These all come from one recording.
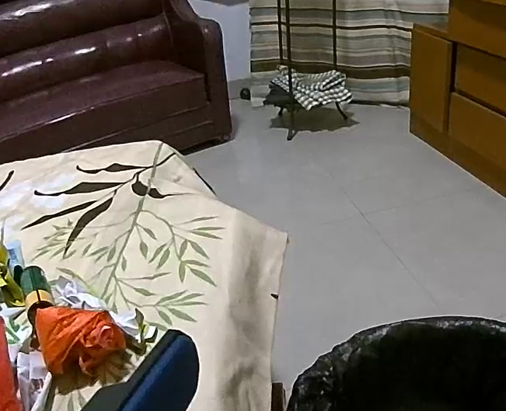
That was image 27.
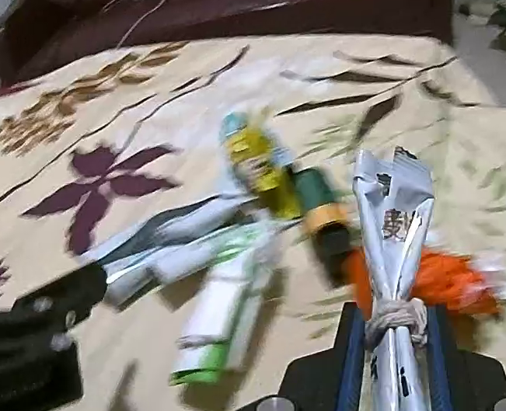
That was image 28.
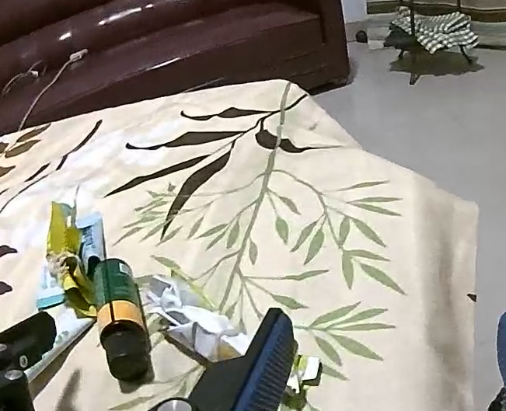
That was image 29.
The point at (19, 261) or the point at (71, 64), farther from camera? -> point at (71, 64)
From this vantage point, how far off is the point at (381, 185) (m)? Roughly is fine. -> 0.3
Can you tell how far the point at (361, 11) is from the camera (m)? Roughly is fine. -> 2.3
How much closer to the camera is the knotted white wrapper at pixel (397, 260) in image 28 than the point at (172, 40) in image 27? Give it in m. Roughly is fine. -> 2.1
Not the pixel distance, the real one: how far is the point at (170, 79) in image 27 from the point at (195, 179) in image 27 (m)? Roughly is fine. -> 1.5
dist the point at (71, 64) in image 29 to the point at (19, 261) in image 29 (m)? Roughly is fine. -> 1.8
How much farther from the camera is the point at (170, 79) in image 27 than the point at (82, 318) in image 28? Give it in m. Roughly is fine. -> 1.8
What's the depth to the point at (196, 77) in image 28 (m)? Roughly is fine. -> 0.5
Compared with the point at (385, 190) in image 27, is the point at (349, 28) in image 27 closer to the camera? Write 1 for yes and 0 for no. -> 0
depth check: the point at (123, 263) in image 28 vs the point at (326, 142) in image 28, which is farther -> point at (326, 142) in image 28
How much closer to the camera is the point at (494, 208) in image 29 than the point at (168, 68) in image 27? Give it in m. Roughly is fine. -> 1.0
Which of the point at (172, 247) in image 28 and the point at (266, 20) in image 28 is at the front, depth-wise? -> point at (172, 247) in image 28
